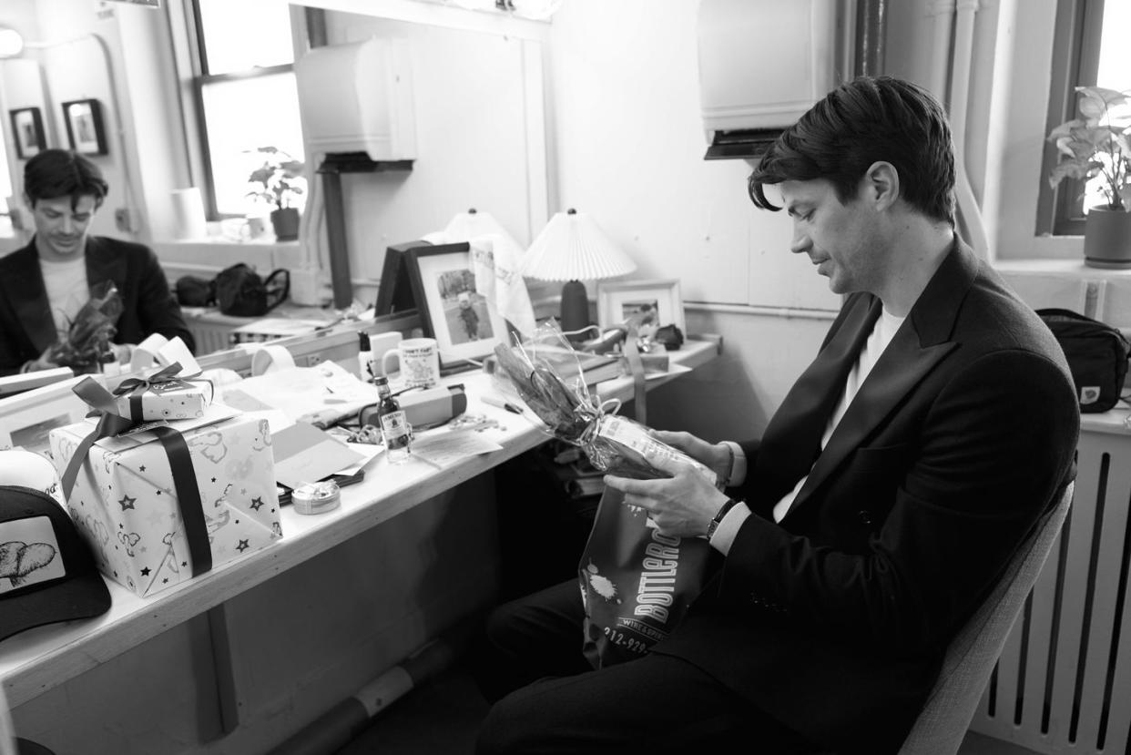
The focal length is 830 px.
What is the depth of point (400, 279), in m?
2.195
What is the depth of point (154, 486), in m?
1.062
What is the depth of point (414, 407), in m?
1.665
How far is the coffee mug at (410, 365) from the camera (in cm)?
191.7
